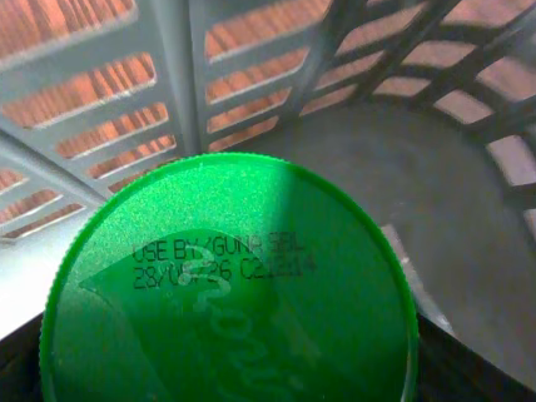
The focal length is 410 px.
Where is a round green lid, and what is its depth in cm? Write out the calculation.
Position in the image: (229, 282)
Endpoints: (56, 277), (405, 277)
Size in pixels = 405 - 56 = 349 px
Real size ~ 6.3 cm
Depth = focal length * real size / size in pixels = 410 * 6.3 / 349 = 7.4 cm
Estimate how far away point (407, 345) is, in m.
0.074
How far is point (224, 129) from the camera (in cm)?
13.0
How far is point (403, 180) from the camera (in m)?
0.170
